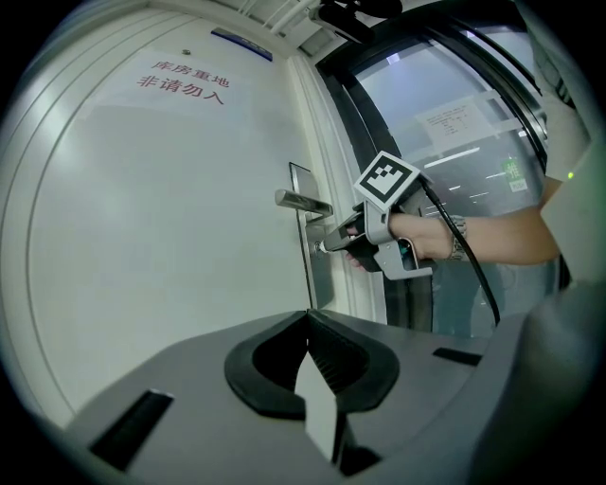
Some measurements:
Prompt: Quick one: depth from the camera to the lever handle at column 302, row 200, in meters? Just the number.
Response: 0.203

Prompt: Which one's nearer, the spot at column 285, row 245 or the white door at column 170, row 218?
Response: white door at column 170, row 218

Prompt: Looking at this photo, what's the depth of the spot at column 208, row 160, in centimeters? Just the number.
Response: 17.7

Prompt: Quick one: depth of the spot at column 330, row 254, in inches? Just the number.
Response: 12.7

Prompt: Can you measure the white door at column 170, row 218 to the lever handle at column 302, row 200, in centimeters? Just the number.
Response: 17.6

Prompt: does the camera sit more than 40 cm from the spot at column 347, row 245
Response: no

